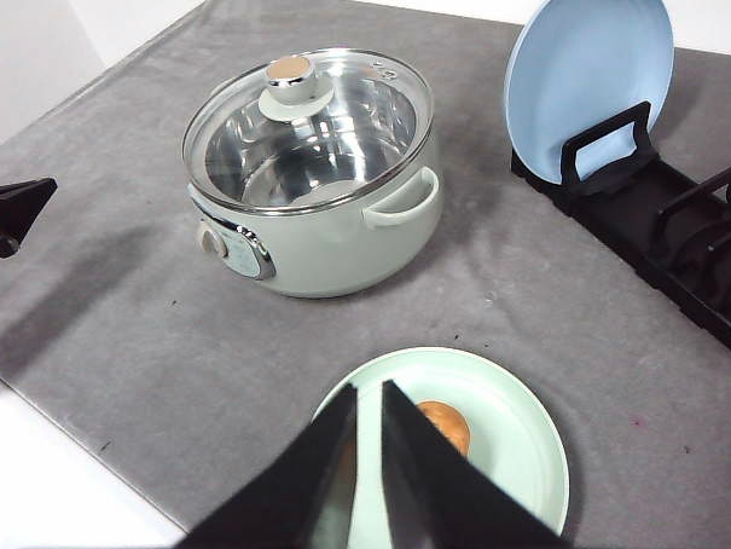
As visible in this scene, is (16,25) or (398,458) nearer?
(398,458)

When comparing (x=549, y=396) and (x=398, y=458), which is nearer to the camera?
(x=398, y=458)

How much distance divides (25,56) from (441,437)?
168.4 cm

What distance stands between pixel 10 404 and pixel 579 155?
619 mm

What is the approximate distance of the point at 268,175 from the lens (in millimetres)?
599

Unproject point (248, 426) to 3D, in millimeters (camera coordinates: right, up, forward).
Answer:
(-102, -132, 480)

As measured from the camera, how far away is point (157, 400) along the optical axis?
1.676 ft

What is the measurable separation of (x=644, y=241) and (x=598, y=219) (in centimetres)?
4.6

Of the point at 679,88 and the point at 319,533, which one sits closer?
the point at 319,533

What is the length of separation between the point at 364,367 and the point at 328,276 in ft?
0.291

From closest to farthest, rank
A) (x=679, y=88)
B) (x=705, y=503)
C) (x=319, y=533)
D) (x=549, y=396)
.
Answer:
(x=319, y=533) < (x=705, y=503) < (x=549, y=396) < (x=679, y=88)

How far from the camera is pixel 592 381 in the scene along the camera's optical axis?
0.455 metres

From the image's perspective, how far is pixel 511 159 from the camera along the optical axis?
0.614 metres

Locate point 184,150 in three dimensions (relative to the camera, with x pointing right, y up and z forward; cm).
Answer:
(-17.3, 11.8, 52.2)

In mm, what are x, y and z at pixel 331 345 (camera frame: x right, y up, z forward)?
(-32, -67, 518)

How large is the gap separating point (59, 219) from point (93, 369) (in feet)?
0.832

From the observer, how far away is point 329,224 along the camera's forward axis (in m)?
0.453

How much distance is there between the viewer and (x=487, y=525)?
0.233 ft

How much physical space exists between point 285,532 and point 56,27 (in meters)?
1.719

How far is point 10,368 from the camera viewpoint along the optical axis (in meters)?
0.563

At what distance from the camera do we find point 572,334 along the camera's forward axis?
484 mm

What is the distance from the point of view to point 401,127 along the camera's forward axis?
0.542 metres

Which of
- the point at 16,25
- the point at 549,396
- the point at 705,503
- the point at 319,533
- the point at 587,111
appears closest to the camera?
the point at 319,533
